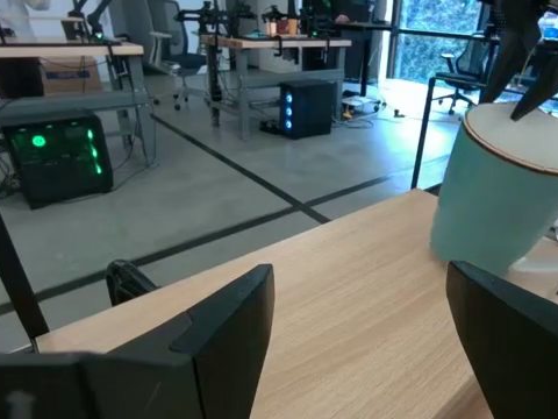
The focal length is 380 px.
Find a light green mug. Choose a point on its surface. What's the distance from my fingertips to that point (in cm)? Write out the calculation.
Where the fingertips would meet: pixel (359, 279), depth ≈ 11.0 cm
Light green mug: pixel (523, 164), depth ≈ 24.9 cm
Forward = object depth - fingertip depth = 24.9 - 11.0 = 13.9 cm
Right of the fingertips ≈ 12.2 cm
Down from the fingertips ≈ -5.1 cm
Distance = √(forward² + right² + down²) = √(13.9² + 12.2² + (-5.1)²) = 19.2 cm
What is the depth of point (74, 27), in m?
2.649
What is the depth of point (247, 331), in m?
0.081
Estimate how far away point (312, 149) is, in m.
3.269
